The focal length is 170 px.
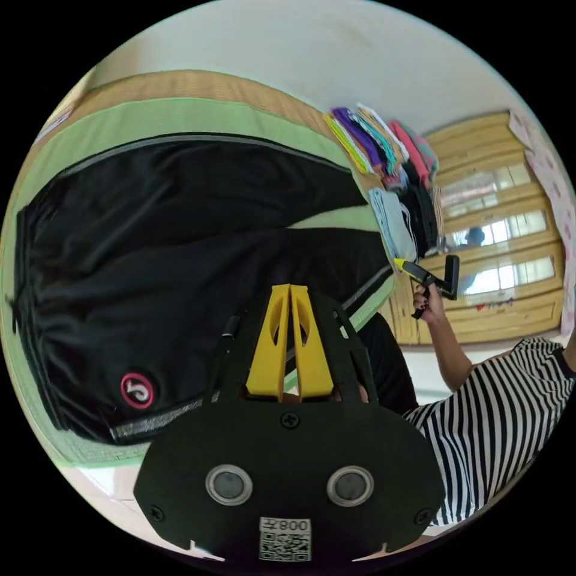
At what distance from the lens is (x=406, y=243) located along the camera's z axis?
0.79 meters

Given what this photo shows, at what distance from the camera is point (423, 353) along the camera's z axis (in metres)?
1.45

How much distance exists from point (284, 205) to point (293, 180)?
97mm

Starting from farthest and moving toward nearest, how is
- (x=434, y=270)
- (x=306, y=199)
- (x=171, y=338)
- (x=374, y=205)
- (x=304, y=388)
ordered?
(x=434, y=270)
(x=374, y=205)
(x=306, y=199)
(x=171, y=338)
(x=304, y=388)

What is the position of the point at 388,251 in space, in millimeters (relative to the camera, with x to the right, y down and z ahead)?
(454, -197, 697)

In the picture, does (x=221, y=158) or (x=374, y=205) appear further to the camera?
(x=374, y=205)

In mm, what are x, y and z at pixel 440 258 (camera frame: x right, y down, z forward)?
(1388, -327, 1184)

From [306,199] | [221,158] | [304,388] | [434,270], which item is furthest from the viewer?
[434,270]

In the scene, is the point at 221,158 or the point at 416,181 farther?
the point at 416,181

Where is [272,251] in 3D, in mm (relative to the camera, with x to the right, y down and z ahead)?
(-34, -78, 306)

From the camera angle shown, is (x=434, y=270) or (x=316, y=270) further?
(x=434, y=270)

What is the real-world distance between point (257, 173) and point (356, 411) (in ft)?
1.33

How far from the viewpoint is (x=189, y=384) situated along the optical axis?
0.19m

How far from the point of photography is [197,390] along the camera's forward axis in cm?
19.5

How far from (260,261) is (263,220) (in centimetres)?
8.9

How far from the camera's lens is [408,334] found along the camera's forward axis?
5.436 ft

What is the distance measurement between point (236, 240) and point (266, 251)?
5.8 centimetres

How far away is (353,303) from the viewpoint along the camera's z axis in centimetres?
43.1

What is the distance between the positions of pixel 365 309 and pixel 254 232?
37.6 centimetres

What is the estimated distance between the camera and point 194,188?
0.749ft

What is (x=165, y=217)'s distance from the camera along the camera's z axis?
0.20 metres

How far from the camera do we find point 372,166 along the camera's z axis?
0.67 m

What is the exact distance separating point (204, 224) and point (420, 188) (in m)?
1.25
